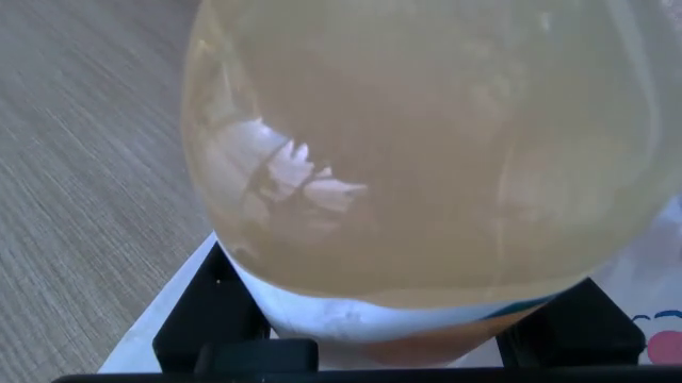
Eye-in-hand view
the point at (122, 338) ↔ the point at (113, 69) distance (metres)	0.200
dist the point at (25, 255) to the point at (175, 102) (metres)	0.131
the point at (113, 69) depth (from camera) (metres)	0.261
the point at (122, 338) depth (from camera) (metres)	0.170
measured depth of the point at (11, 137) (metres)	0.219
